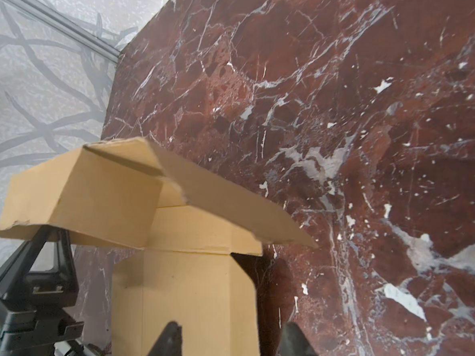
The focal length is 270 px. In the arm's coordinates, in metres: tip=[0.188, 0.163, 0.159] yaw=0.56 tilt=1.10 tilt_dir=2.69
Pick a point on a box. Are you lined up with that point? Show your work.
Box: pixel (85, 199)
Where the gripper would land if lowered straight down: (378, 315)
Error right in the image ≈ -0.118 m
Error up in the image ≈ 0.070 m
Image right, in the arm's axes = (cos(yaw), sin(yaw)) = (cos(0.56), sin(0.56)) = (0.847, 0.531)
Image up, in the arm's axes = (-sin(yaw), cos(yaw)) = (-0.531, 0.847)
Move = error right * image right + error up * image up = -0.118 * (0.847, 0.531) + 0.070 * (-0.531, 0.847) = (-0.137, -0.003) m
Goal = tip + move = (0.188, 0.163) + (-0.137, -0.003) = (0.051, 0.160) m
Distance to move = sqrt((-0.137)^2 + (-0.003)^2) = 0.137 m
Lined up (within 0.02 m)? 0.137 >= 0.02, so no
